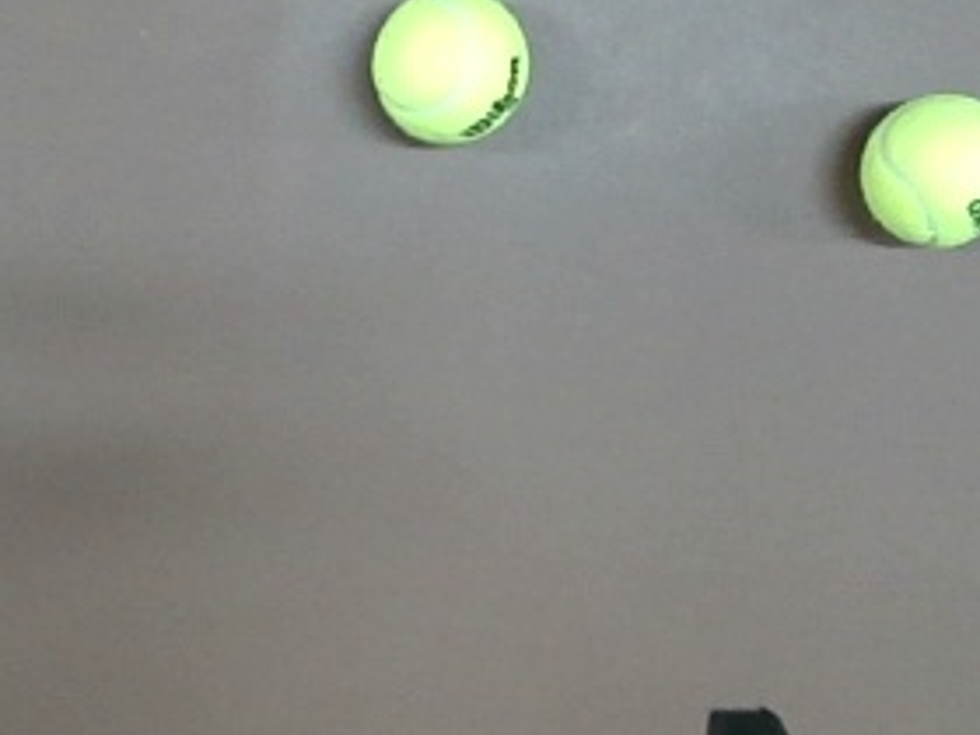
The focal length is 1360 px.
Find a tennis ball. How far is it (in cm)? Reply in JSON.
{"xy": [449, 64], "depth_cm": 56.9}
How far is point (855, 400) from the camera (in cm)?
64.6
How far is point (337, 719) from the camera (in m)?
0.646
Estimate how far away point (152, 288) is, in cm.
62.2
